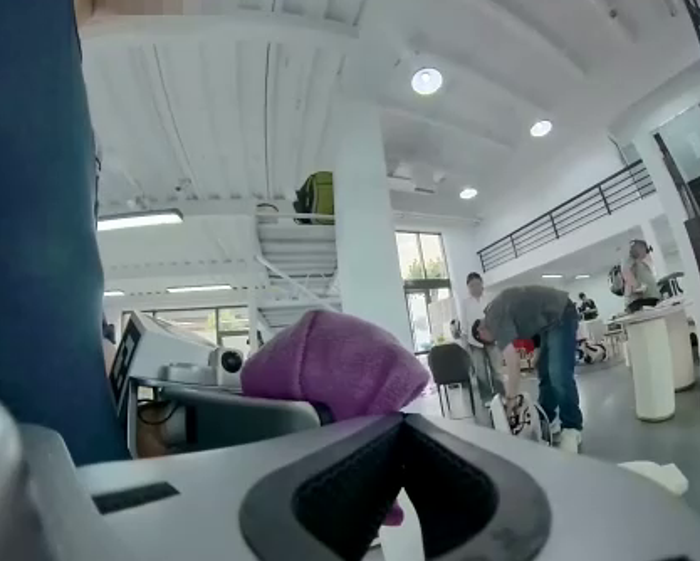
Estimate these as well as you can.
checking depth order, point (314,299) or point (484,170) nearer the camera?
Of point (314,299) and point (484,170), the one in front from the camera's view is point (314,299).

Is point (472,185) at a shallower depth than point (286,173)?
No

How far from the camera would you say point (240,120) is, in feet?
The z-distance from the camera to point (240,120) is 6 feet.

Tell me the distance between the camera and point (408,160). Use feet.
The distance from the camera to point (408,160) is 20 feet.

Find the distance between point (534,178) and the camera. Use feet.
The distance from the camera to point (534,178) is 18 feet.

